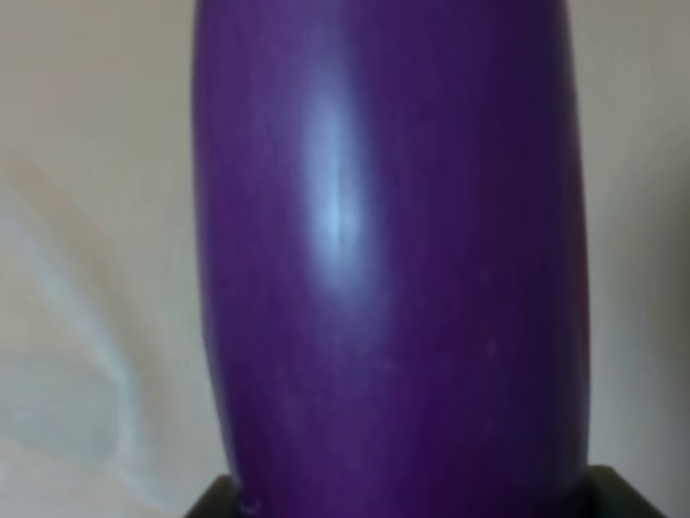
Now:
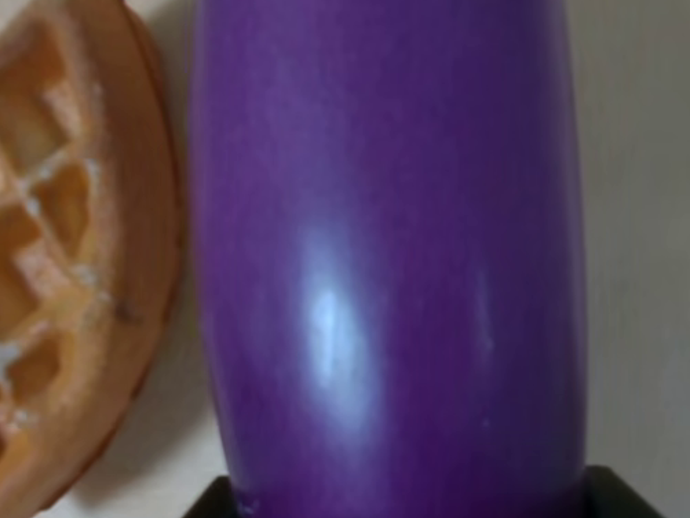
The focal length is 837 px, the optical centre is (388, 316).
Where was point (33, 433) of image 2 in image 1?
out of view
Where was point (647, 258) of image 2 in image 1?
out of view
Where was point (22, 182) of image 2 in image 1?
out of view
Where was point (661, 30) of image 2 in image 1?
out of view
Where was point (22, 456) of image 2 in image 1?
out of view
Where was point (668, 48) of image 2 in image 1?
out of view
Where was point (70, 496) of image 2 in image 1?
out of view
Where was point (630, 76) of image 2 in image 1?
out of view
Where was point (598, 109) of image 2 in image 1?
out of view
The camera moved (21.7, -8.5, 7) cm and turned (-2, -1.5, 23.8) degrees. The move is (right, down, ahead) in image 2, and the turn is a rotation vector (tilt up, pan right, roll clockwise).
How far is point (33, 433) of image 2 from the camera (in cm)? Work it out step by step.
Match in image 1: out of view, so can't triangulate
Estimated depth ≈ 15.6 cm
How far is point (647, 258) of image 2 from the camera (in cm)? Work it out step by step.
Match in image 1: out of view, so can't triangulate
Estimated depth ≈ 17.7 cm
